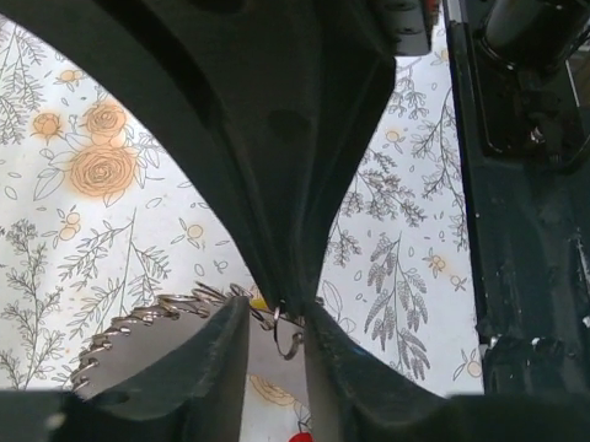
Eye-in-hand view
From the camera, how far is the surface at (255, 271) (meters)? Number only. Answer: 0.137
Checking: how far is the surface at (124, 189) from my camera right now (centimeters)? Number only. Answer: 30.3
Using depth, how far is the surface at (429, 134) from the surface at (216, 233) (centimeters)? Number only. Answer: 16.1
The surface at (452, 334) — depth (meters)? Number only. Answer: 0.270
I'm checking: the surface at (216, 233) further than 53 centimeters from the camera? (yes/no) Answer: no
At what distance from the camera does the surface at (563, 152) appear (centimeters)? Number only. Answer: 33.1
